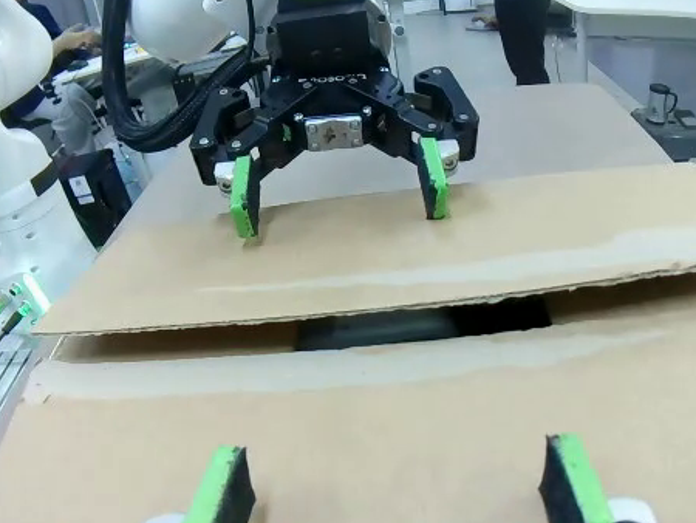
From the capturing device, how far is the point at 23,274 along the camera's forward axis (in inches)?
27.09

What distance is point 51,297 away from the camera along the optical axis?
0.713m

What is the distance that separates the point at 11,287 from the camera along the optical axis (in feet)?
2.308

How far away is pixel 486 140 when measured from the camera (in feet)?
1.895

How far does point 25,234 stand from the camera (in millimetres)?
667

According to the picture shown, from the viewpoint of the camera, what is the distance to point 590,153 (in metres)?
0.495

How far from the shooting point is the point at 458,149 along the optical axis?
31.3cm
